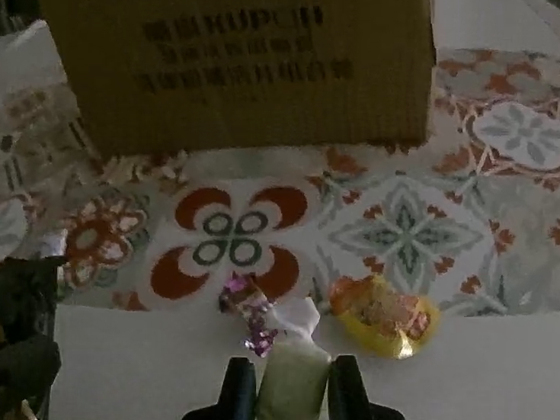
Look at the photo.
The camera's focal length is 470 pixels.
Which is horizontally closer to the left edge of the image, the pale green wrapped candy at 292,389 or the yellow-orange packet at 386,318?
The pale green wrapped candy
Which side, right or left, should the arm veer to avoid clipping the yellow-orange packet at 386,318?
Left
